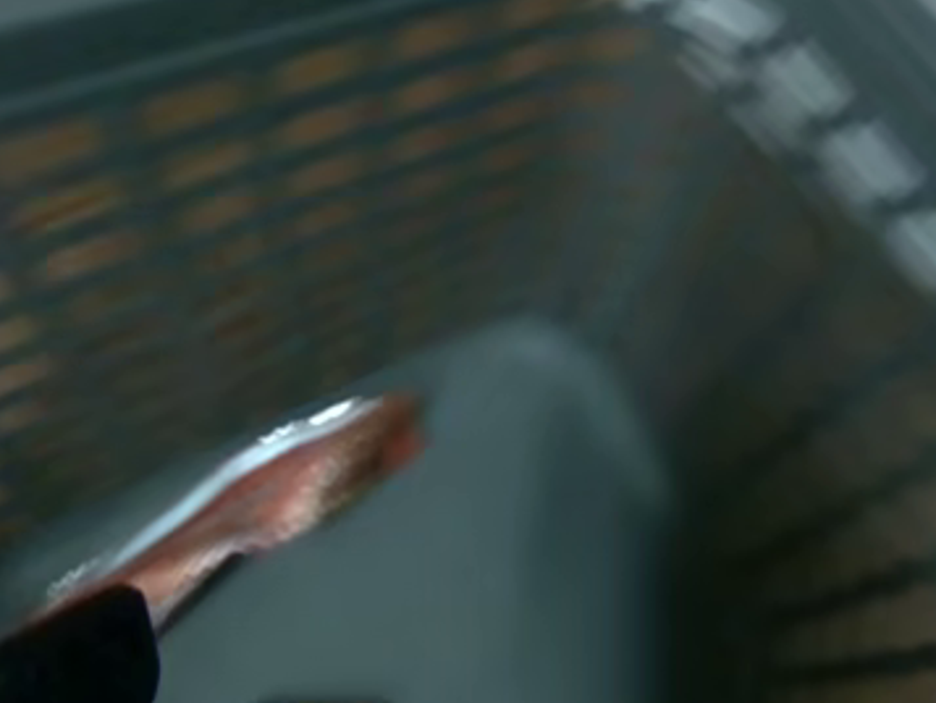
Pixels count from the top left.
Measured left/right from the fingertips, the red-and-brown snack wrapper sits 0.122 m left.
